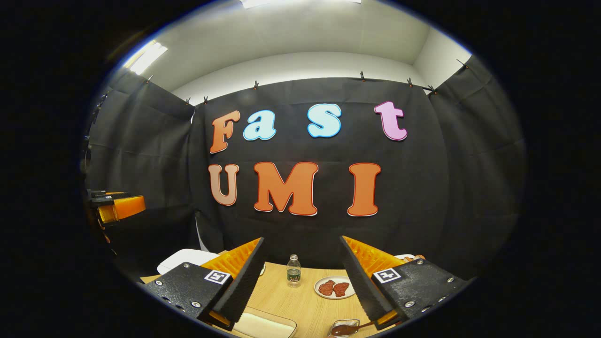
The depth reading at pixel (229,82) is 1.046 m.
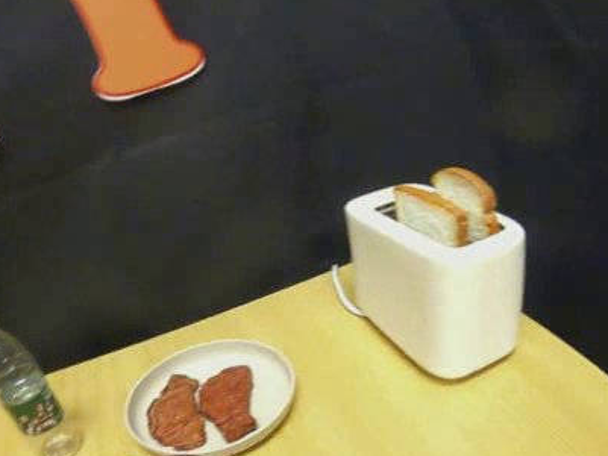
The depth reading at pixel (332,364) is 0.547 m.
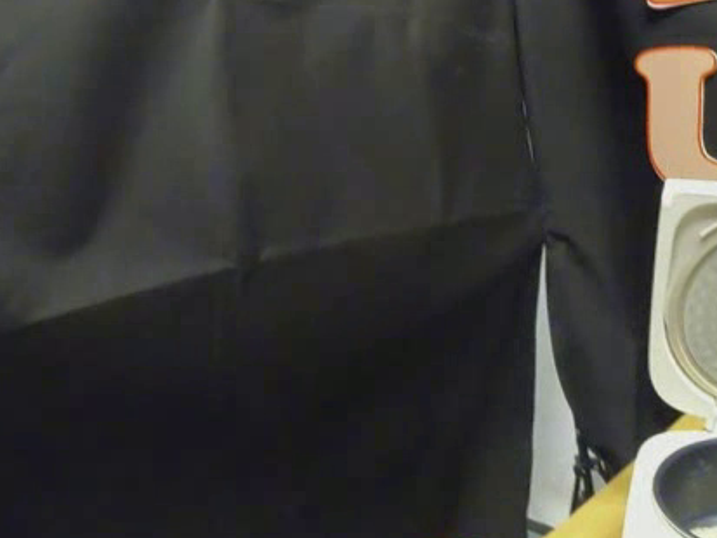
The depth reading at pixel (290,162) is 0.704 m.
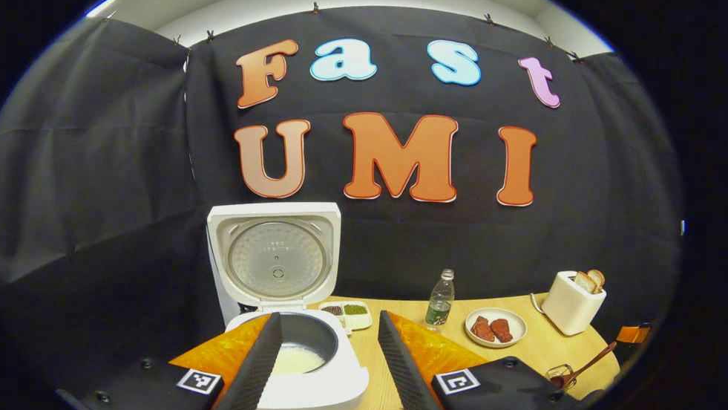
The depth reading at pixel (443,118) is 0.660 m.
